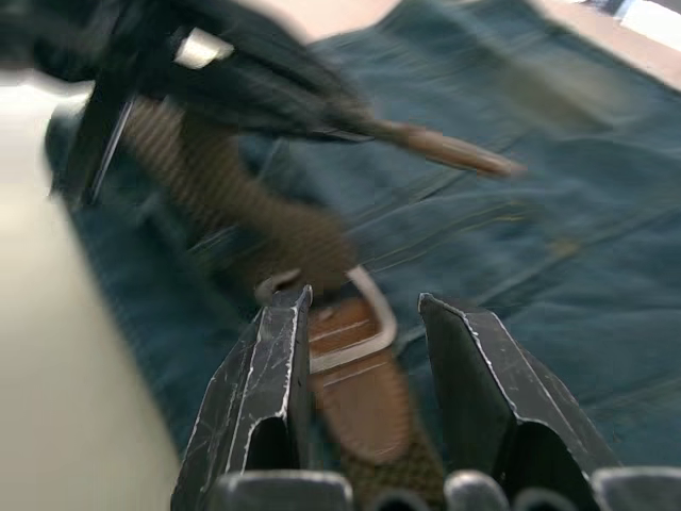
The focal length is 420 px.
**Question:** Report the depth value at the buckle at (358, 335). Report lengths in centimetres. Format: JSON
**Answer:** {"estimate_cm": 16.0}

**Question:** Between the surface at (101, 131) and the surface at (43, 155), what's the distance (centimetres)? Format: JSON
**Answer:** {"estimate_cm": 10.4}

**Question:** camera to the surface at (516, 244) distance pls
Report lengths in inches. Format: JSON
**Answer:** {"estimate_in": 8.4}

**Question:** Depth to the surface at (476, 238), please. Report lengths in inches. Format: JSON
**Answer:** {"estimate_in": 8.3}

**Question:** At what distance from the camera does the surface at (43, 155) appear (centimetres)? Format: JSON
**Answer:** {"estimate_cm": 20.7}

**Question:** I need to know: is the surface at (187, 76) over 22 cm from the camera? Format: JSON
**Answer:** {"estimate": false}

